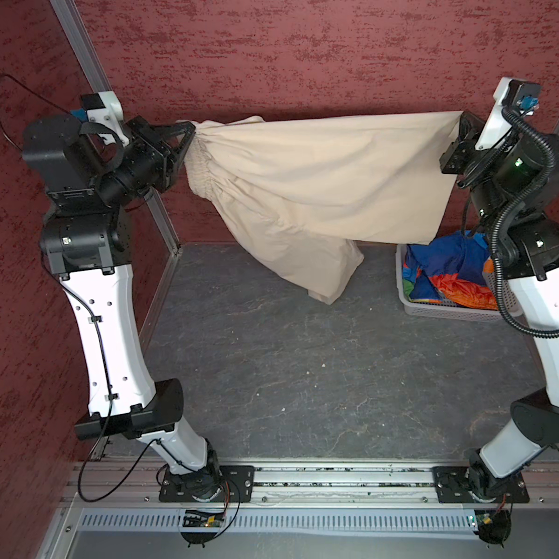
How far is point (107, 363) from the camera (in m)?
0.401
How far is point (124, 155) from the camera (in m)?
0.454
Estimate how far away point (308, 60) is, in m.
0.800
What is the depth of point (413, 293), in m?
1.073
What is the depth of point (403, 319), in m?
1.046
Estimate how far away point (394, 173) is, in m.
0.629
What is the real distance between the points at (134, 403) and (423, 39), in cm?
90.5
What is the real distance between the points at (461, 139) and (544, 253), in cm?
19.5
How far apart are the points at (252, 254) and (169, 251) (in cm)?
61.5
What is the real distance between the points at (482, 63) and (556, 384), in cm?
75.1
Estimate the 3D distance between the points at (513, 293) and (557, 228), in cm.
9.8
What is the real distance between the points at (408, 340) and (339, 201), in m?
0.512
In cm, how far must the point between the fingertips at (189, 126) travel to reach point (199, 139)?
2.6
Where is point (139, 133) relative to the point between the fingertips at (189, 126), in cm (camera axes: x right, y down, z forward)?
-3.2, 4.8, -8.9
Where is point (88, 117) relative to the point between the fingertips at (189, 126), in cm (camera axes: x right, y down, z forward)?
-11.2, 1.8, -6.9
